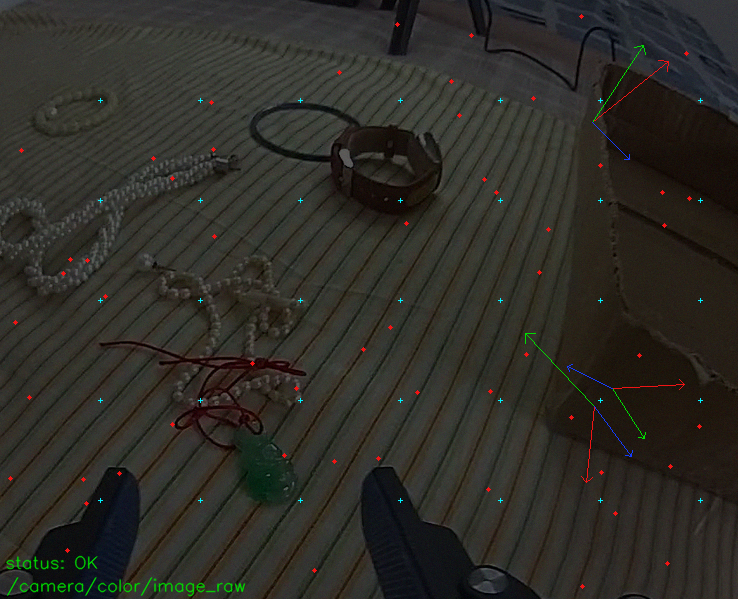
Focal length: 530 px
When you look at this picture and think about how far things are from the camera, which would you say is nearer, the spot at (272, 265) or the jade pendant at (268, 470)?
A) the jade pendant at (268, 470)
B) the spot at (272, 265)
A)
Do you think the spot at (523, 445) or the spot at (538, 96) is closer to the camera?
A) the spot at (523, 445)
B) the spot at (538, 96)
A)
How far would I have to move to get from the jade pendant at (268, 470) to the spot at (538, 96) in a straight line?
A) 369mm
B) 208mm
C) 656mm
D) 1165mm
A)
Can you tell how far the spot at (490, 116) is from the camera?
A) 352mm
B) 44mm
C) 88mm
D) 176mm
A)
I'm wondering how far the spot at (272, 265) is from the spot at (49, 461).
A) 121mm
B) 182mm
A)
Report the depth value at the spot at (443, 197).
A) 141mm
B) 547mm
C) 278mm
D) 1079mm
C)
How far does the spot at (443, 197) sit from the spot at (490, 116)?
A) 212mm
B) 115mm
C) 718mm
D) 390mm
B)
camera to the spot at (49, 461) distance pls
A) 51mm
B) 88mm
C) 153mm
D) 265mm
C)
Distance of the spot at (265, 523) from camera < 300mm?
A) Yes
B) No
A)
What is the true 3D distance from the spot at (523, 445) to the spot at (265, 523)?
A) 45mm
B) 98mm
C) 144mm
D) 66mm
B)
